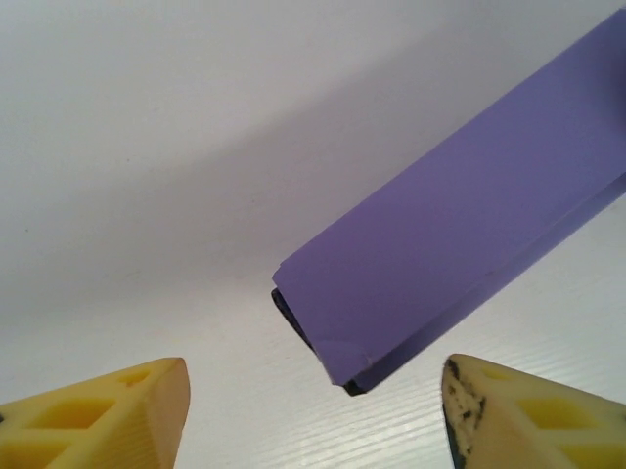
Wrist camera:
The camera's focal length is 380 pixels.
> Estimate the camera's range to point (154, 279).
21.6 cm
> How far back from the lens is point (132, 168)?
22.1 cm
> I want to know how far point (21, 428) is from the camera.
6.1 cm
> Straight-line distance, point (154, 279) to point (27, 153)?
10.6 cm
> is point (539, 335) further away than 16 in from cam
No
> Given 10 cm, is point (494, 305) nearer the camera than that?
No
